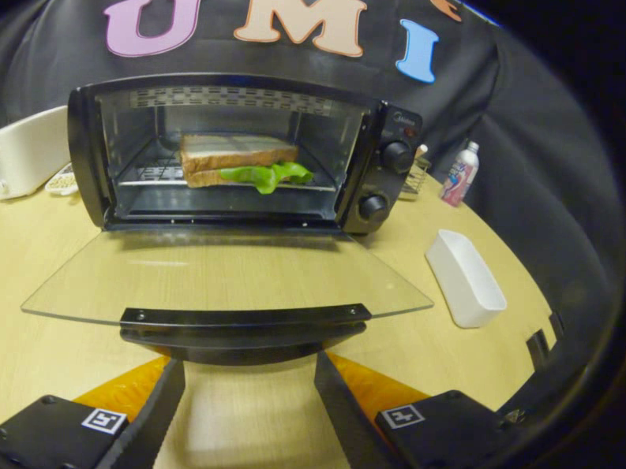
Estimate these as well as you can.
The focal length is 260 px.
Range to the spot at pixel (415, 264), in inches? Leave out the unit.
12.5
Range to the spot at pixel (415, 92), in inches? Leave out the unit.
25.4
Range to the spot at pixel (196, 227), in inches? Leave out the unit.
8.5
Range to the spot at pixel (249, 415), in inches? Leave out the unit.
4.9
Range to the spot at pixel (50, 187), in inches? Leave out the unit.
8.7
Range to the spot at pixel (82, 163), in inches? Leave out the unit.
5.5
